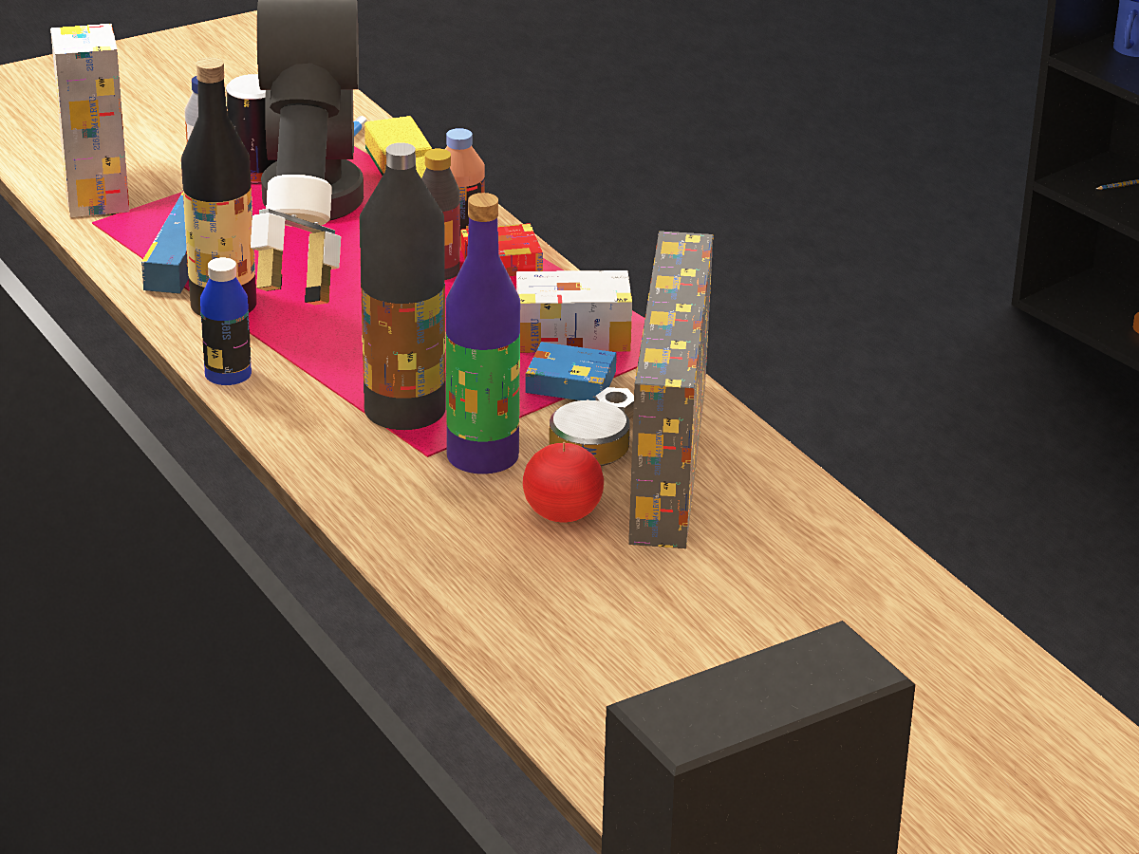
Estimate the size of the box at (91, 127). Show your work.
True size ≈ 22.8 cm
Opposite edges: (82, 26), (99, 214)
Size in the image = √((99 − 82)² + (214 − 26)²) = 189 px
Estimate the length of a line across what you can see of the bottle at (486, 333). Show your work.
True size ≈ 7.4 cm
Opposite edges: (446, 333), (519, 333)
Size in the image = 519 − 446 = 73 px
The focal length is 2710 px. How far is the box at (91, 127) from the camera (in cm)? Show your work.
Depth = focal length × true size ÷ size in the image = 2710 × 22.8 ÷ 189 = 326.9 cm
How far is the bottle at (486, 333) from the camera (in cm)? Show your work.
Depth = focal length × true size ÷ size in the image = 2710 × 7.4 ÷ 73 = 274.7 cm
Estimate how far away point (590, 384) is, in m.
2.935
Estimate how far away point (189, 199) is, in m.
3.016
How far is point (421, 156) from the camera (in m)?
3.382
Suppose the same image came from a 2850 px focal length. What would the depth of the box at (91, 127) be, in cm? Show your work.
Depth = focal length × true size ÷ size in the image = 2850 × 22.8 ÷ 189 = 343.8 cm
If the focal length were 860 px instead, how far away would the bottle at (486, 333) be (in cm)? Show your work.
Depth = focal length × true size ÷ size in the image = 860 × 7.4 ÷ 73 = 87.2 cm
